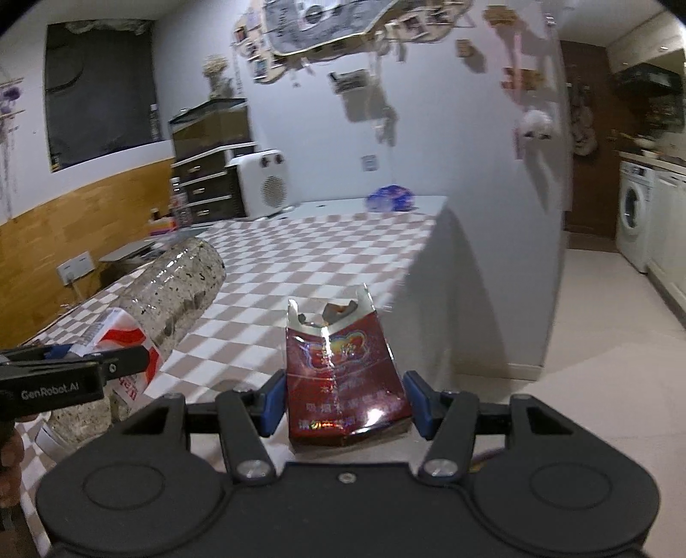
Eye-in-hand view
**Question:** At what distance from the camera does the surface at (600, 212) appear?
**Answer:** 225.8 cm.

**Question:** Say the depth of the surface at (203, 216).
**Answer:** 115.9 cm.

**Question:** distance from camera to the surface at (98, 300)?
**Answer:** 59.7 cm.

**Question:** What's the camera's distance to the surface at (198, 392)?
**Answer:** 29.7 cm.

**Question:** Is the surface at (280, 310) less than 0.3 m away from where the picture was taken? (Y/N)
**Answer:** N.

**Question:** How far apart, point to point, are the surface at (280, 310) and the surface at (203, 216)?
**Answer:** 94.2 cm.

